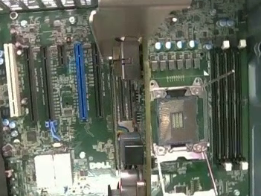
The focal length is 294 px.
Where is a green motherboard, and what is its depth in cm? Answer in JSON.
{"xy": [84, 138], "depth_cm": 36.6}
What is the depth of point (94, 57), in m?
0.35
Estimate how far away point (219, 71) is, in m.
0.36
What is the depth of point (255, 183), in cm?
36.5
